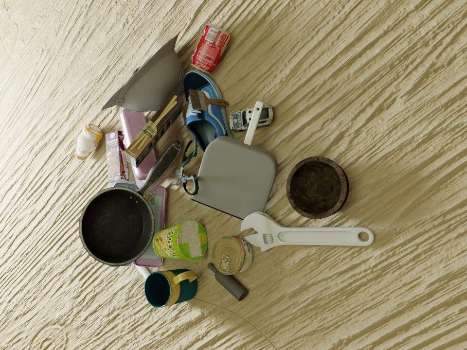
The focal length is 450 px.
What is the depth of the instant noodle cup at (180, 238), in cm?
107.6
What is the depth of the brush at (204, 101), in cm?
100.7
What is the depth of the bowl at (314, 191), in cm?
87.9
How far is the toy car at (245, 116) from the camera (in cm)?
100.0
